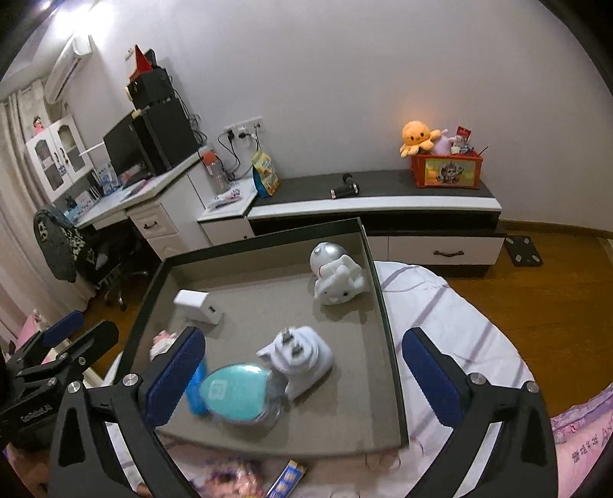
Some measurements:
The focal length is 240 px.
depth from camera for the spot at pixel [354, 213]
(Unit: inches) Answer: It's roughly 37.1 in from the lens.
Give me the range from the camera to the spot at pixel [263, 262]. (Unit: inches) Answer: Around 12.0 in.
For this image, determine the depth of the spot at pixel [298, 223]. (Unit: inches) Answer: About 41.9 in from the camera.
